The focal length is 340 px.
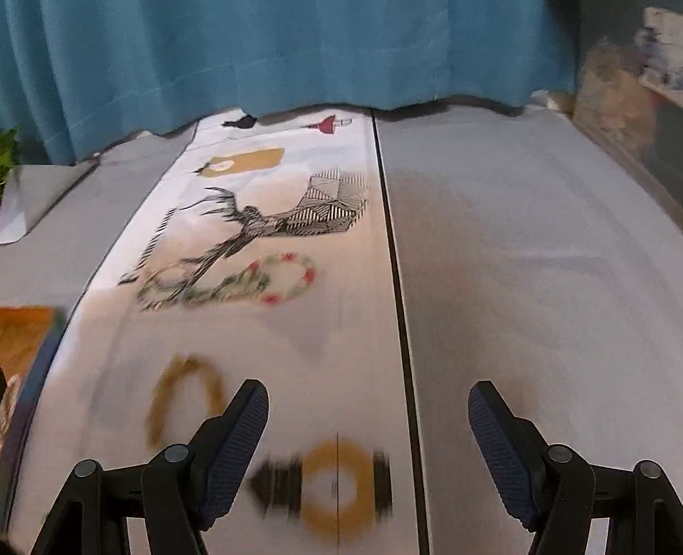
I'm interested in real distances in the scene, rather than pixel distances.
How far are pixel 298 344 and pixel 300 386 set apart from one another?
0.031 meters

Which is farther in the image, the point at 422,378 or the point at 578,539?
the point at 422,378

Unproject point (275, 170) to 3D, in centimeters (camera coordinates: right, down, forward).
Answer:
(-8.2, -13.2, 40.1)

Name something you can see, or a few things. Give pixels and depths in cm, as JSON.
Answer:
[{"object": "blue curtain", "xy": [265, 16], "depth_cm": 38.2}, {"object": "white runner", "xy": [265, 360], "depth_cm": 21.5}, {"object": "table", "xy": [560, 260], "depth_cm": 24.4}]

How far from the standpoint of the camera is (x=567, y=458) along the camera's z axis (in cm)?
6.3

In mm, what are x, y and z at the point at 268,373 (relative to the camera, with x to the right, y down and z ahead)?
(-47, 61, 209)

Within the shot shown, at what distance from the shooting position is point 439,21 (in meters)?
0.362

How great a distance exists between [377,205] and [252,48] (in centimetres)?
33.7

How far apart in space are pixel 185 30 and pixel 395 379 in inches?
24.66

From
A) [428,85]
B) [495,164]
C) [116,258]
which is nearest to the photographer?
[116,258]

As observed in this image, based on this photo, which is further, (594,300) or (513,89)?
(513,89)

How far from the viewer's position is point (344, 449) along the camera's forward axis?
169mm

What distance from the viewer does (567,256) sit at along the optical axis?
24.6 cm

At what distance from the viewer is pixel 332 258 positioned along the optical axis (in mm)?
277

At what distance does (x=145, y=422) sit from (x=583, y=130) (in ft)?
2.236

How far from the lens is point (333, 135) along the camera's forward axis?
0.456 meters

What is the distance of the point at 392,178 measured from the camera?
356mm

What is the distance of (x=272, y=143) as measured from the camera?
466 millimetres
